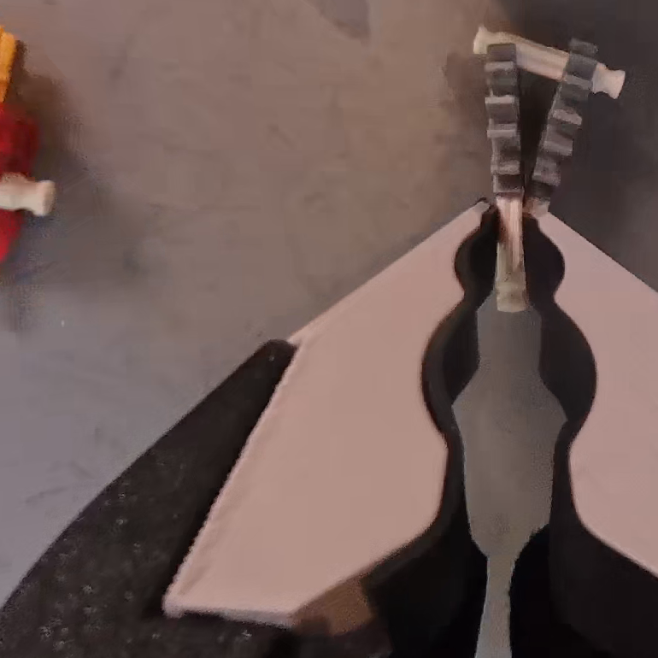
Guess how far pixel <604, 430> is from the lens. About 0.078 meters
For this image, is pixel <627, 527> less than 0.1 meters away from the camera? Yes
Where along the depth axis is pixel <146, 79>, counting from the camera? About 0.152 meters
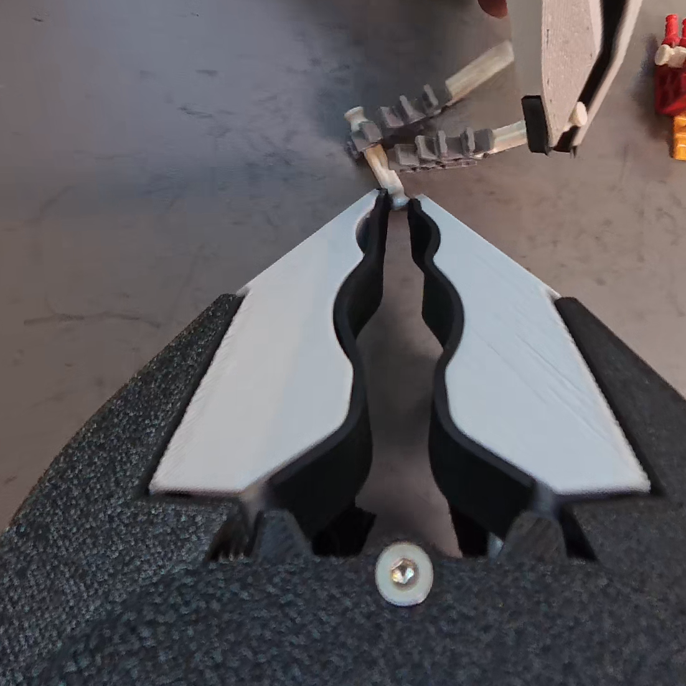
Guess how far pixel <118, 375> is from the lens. About 0.151 meters
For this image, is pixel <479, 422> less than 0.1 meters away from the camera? Yes
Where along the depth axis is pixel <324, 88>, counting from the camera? About 0.151 meters
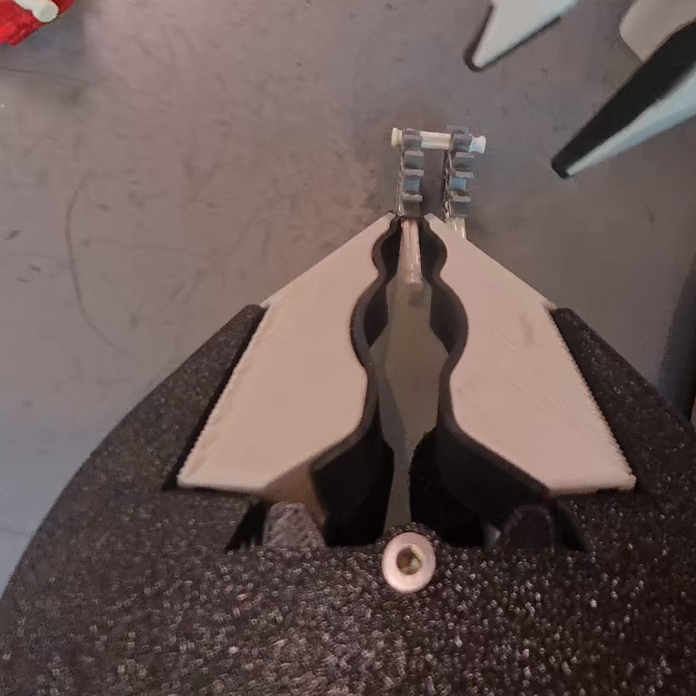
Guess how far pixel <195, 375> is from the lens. About 0.087 meters
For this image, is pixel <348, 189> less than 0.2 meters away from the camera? Yes
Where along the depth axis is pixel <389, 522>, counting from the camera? About 0.161 meters
